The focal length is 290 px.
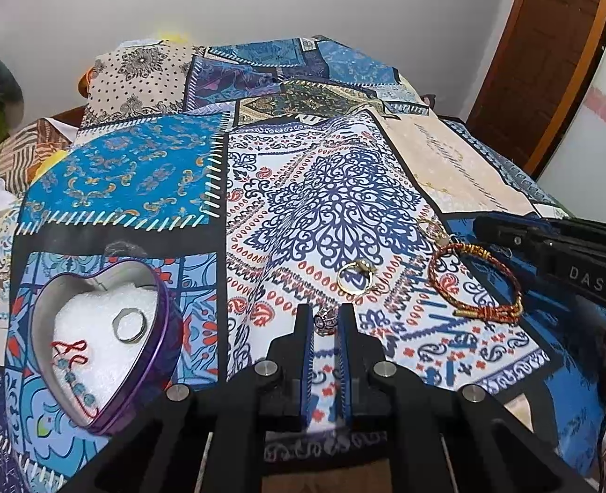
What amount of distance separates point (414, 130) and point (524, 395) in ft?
1.141

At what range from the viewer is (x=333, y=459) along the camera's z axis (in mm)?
84

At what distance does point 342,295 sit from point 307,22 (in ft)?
4.962

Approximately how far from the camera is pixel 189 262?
0.194m

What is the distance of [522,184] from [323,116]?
0.284m

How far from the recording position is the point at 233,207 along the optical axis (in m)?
0.234

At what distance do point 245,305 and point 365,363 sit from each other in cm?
10.1

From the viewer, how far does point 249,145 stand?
0.281 metres

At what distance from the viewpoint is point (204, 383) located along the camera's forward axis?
0.452 ft

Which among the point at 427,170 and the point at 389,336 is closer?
the point at 389,336

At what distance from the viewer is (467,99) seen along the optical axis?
1.783 meters

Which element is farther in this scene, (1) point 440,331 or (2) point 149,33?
(2) point 149,33

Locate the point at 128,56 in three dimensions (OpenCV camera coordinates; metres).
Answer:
(-0.366, -0.378, 0.410)

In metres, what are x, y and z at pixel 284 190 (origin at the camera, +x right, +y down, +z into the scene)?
(-0.016, -0.048, 0.243)

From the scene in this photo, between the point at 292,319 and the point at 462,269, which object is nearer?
the point at 292,319

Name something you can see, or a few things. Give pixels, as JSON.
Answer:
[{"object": "small ornate ring", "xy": [325, 316]}, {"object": "plain silver ring", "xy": [130, 324]}]

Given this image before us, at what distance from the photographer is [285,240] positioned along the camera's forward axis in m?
0.176

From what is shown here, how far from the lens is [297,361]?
0.086 meters
